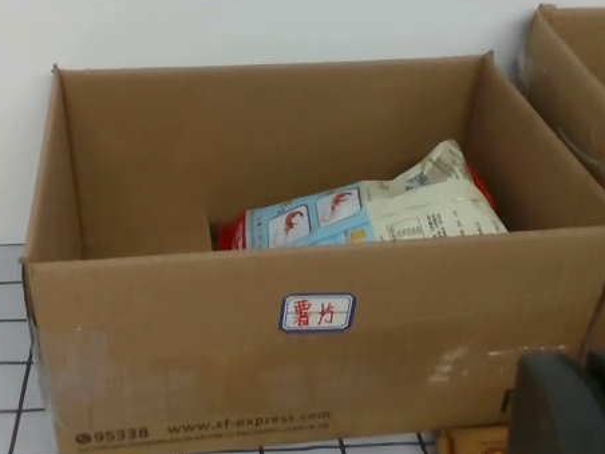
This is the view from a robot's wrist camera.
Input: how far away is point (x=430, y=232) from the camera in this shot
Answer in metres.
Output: 0.489 metres
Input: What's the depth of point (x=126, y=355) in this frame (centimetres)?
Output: 41.0 centimetres
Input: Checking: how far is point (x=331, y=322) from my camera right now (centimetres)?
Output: 42.2 centimetres
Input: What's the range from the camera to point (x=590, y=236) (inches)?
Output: 16.8 inches
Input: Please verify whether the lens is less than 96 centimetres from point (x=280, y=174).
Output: yes
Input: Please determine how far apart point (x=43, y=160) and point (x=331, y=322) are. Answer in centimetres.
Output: 18.4 centimetres
